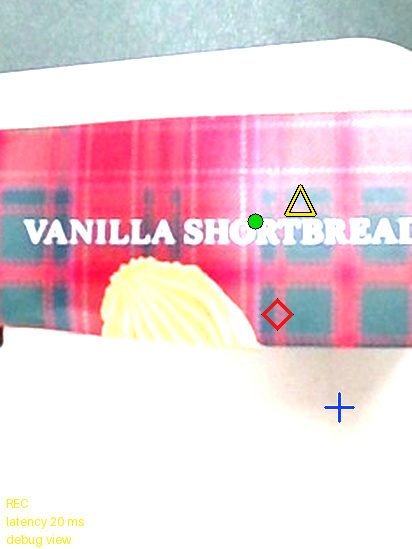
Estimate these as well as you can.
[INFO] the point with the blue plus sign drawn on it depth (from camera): 228 millimeters
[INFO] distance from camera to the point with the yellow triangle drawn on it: 123 millimeters
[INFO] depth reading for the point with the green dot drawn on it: 124 millimeters
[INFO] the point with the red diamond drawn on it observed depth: 122 millimeters
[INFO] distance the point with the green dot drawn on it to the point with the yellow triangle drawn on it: 9 millimeters
